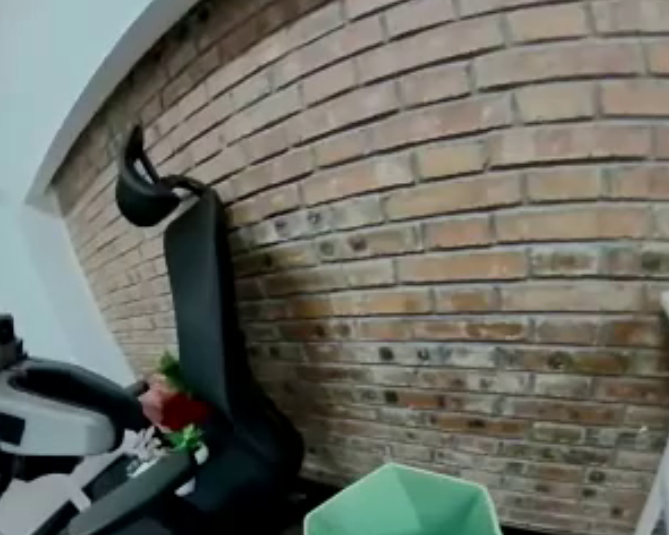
<question>What's the depth of the surface at (620, 184) in this frame?</question>
<answer>Approximately 41 cm</answer>
<question>In this picture, how far from the camera is the surface at (350, 209)?</question>
<answer>Approximately 68 cm</answer>
<question>What's the z-distance of the surface at (309, 225) from the camera?</question>
<answer>Approximately 75 cm</answer>
<question>Of the surface at (125, 341) and the surface at (345, 338), which has the smaller depth?</question>
<answer>The surface at (345, 338)</answer>
<question>Does the surface at (354, 153) sit beyond the 40 cm mark from the camera? True or false?</question>
<answer>True</answer>
<question>Say how far the surface at (309, 225) is from the surface at (345, 338).</question>
<answer>Approximately 26 cm</answer>
<question>Compute the depth of the surface at (515, 350) in camera coordinates.</question>
<answer>Approximately 55 cm</answer>
<question>Could you work out the distance between the surface at (125, 341) and the surface at (515, 350)?</question>
<answer>Approximately 165 cm</answer>
